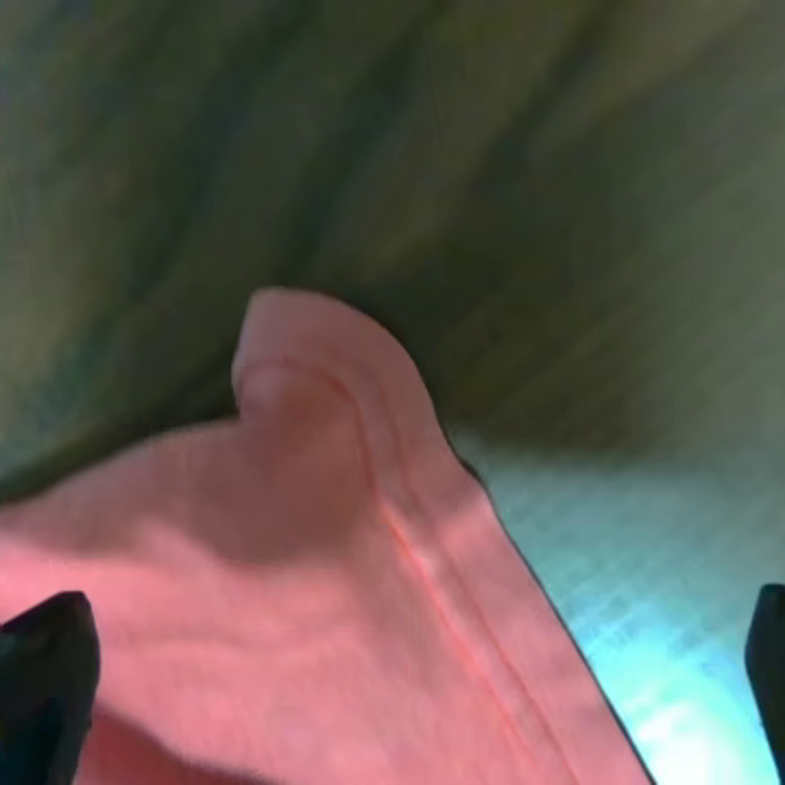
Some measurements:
> The fabric located at (339, 650): how do the jaws need to move on all three axes to get there? Round it.
0.01m left, 0.03m down and 0.03m forward from the fingertips.
